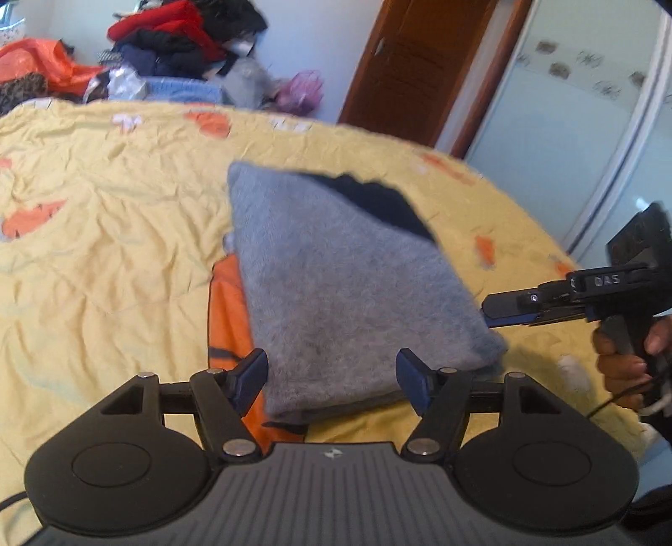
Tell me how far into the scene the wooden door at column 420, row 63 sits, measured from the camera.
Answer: 2083 millimetres
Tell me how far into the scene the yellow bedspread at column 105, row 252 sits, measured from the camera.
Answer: 208 millimetres
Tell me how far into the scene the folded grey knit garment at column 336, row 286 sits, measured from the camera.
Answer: 229 millimetres
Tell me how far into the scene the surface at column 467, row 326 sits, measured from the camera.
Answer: 238 millimetres
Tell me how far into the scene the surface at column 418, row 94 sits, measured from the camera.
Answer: 2283 millimetres
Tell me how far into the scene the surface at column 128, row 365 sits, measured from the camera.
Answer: 156 millimetres
